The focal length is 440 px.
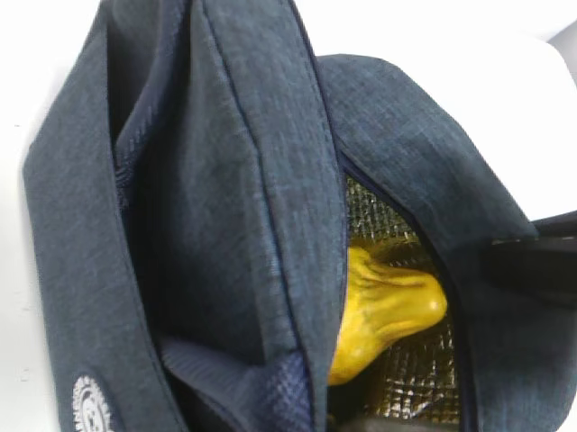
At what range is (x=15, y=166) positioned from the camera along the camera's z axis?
1.013 feet

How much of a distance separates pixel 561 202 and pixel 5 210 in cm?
65.1

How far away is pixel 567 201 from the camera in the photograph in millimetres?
630

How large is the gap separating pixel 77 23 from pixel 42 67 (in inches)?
2.20

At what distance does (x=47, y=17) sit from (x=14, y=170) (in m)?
0.142

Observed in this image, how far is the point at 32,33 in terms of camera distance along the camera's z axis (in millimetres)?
354

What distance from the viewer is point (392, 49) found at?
57.9 centimetres

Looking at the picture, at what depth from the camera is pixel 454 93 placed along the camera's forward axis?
605mm

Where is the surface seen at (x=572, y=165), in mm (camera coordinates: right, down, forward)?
(430, -55, 680)

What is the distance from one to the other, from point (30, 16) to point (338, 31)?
329 mm

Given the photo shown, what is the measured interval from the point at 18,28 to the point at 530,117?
26.10 inches

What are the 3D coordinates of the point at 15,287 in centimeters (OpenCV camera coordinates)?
(-17.1, 5.4, 28.1)

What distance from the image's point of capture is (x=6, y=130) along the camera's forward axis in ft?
1.036

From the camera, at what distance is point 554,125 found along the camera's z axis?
70.3 cm

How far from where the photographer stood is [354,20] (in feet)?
1.860

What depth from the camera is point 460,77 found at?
62.8cm

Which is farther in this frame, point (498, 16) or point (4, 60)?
point (498, 16)

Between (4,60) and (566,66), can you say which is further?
(566,66)

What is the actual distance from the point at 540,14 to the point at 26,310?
83.8cm

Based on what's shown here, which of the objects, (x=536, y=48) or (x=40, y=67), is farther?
(x=536, y=48)

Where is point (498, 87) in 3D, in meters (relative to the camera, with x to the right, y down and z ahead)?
(0.312, -0.170, 0.666)
